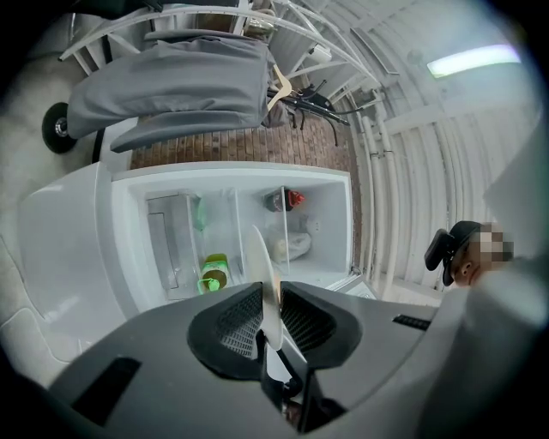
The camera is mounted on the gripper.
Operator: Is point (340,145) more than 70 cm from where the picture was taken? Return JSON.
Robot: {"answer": true}
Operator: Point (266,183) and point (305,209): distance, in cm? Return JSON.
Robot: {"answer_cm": 36.2}
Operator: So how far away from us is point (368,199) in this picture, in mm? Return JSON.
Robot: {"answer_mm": 1360}
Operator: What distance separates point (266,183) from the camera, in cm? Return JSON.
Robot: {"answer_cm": 46.0}
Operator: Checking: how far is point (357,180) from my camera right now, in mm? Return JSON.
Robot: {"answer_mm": 1428}
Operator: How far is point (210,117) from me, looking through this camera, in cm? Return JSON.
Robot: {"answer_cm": 37.9}
